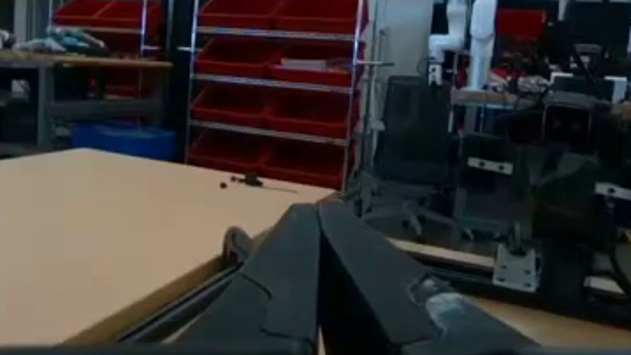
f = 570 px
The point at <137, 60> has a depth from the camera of 3.50 m.
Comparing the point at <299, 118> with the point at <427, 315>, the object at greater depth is the point at <299, 118>.
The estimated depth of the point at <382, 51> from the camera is 3.61 m.
